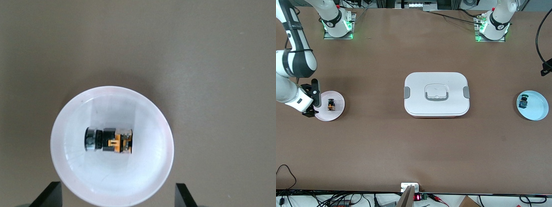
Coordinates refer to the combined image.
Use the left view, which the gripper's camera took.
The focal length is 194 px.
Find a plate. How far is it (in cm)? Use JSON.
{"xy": [116, 199], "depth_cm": 30.1}
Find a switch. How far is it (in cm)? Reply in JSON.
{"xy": [110, 140], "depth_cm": 26.6}
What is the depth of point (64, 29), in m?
0.289
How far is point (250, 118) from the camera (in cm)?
27.8
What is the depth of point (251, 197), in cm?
29.2
